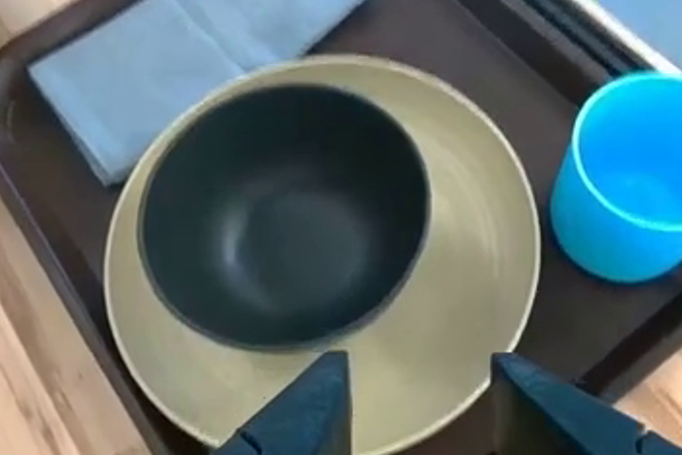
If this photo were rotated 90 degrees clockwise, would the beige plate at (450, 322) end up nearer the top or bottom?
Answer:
Bottom
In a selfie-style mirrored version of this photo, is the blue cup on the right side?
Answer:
No
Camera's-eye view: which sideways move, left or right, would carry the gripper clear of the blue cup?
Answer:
Left
